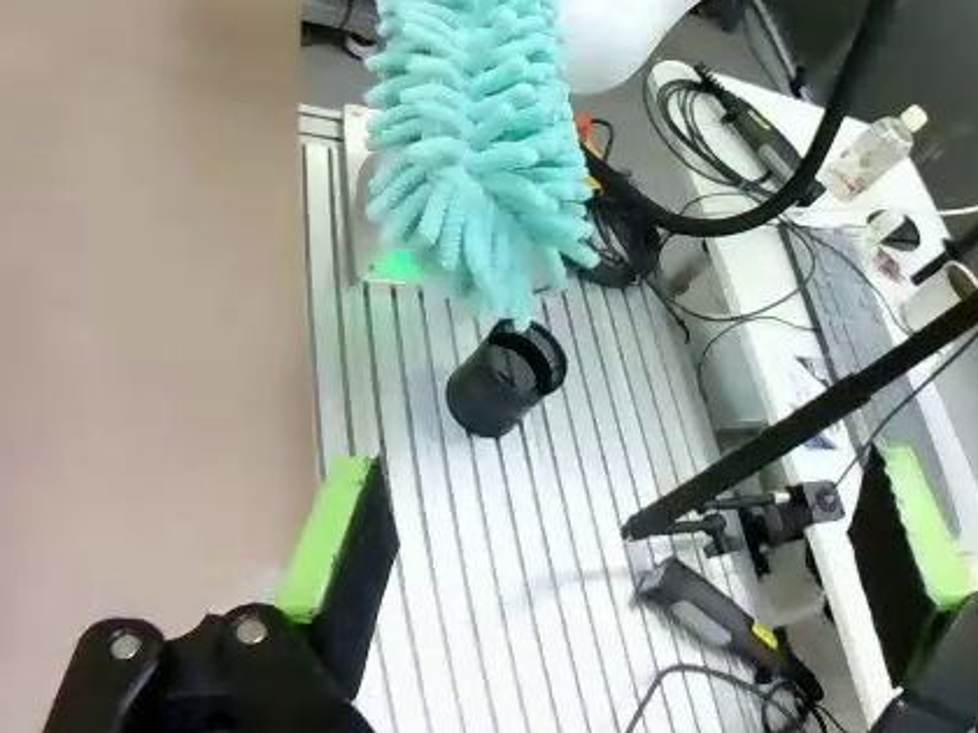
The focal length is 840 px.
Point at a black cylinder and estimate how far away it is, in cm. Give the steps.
Location: (518, 366)
Opposite edges: (456, 417), (552, 335)
Span in the image = √((552 - 456)² + (417 - 335)²) = 126 px
True span ≈ 10.4 cm
Depth = focal length · true span / span in the image = 840 · 10.4 / 126 = 69.3 cm
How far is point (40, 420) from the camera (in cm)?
45.4
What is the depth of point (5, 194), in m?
0.516
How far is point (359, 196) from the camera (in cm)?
78.2
